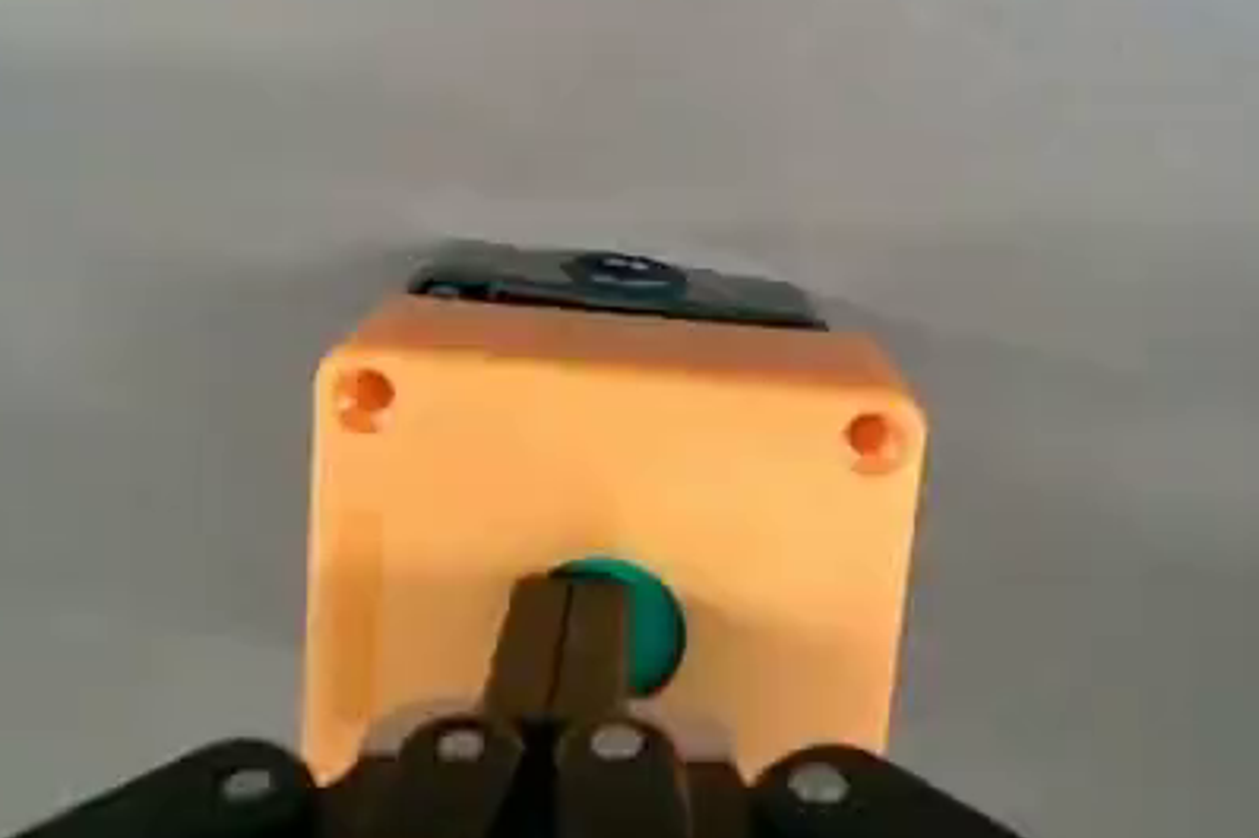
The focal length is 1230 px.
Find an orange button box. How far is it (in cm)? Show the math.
Location: (608, 488)
Opposite edges: (312, 506), (916, 524)
Apparent size = sqrt((916 - 312)^2 + (524 - 506)^2) = 604 px
Actual size: about 7.9 cm
Depth = focal length * actual size / apparent size = 1230 * 7.9 / 604 = 16.1 cm
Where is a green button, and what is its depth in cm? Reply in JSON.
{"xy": [653, 627], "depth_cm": 16.2}
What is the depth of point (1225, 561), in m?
0.238
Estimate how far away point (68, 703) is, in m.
0.242
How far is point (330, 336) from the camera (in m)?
0.231
